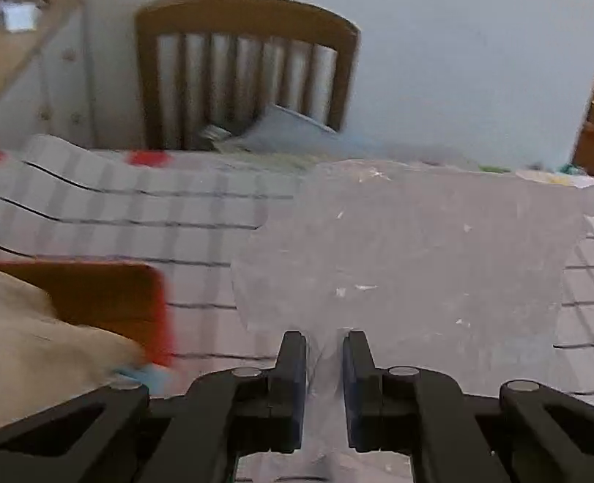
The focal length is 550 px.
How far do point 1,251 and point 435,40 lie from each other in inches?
41.96

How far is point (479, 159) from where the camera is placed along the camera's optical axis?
1.40 meters

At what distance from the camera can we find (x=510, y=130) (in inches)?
53.42

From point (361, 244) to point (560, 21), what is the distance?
1.30m

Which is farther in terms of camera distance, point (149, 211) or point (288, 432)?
point (149, 211)

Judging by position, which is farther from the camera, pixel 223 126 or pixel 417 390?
pixel 223 126

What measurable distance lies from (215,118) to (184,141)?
9.1cm

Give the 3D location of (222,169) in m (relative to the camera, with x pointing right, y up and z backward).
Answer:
(-0.077, 0.073, -0.556)

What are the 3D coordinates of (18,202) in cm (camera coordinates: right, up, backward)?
(-25.2, 3.2, -45.1)

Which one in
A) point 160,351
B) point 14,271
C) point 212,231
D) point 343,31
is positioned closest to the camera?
point 160,351

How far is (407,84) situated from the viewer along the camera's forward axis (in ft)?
4.10

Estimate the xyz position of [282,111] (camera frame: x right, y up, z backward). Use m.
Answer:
(-0.031, 0.263, -1.098)

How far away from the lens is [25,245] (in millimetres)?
435

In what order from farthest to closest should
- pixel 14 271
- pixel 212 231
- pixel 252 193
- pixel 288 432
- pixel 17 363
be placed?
1. pixel 252 193
2. pixel 212 231
3. pixel 14 271
4. pixel 17 363
5. pixel 288 432

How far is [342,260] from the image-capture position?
0.543ft

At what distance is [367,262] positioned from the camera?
0.538ft

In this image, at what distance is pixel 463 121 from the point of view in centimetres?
132.7

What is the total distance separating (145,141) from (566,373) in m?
1.04

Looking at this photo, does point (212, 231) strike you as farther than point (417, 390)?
Yes

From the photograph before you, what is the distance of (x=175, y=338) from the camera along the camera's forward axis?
1.251 feet

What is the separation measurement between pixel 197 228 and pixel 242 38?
726mm

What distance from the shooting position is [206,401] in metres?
0.09

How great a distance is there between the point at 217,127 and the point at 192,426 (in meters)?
1.05
